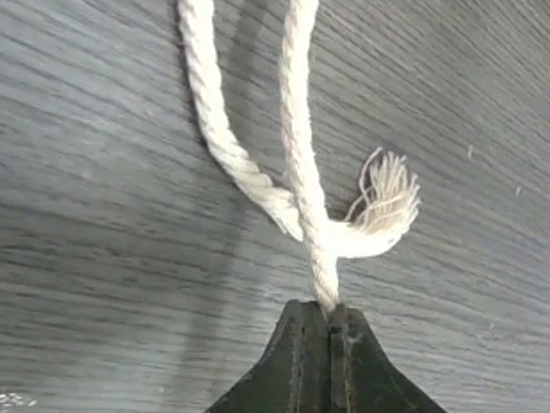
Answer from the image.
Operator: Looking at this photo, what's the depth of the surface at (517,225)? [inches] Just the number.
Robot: 9.4
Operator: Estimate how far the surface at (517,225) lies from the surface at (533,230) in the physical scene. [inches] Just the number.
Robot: 0.5
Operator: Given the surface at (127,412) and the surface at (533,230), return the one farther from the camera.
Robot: surface at (533,230)
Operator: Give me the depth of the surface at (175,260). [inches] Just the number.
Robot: 6.1
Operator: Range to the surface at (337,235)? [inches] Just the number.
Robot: 6.8
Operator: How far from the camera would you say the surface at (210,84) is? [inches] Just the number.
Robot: 5.7
